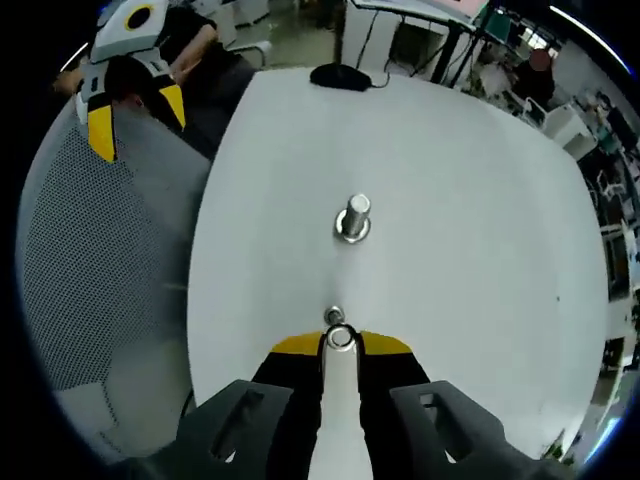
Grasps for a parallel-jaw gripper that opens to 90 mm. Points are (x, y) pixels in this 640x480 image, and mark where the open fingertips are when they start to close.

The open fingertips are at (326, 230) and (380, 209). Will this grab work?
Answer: Yes

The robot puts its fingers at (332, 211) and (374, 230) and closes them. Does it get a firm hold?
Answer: Yes

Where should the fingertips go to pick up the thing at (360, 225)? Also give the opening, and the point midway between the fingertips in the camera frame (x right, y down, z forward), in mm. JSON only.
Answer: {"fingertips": [[333, 210], [376, 226]], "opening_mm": 42, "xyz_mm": [21, -20, 194]}

